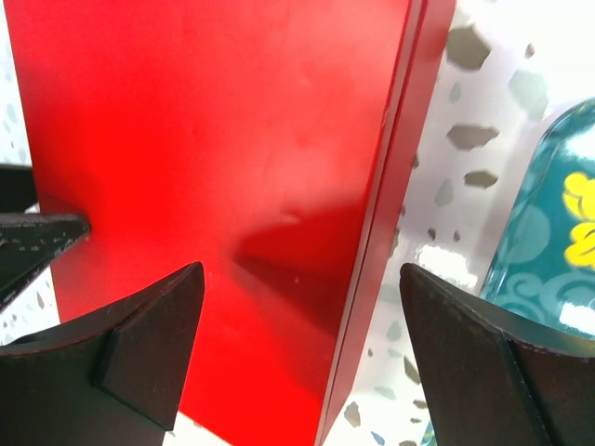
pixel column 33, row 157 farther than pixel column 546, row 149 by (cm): 6
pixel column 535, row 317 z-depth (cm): 17
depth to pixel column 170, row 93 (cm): 15
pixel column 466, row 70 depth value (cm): 16
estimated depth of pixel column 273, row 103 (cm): 13
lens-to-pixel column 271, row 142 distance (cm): 14
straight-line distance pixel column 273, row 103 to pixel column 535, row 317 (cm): 15
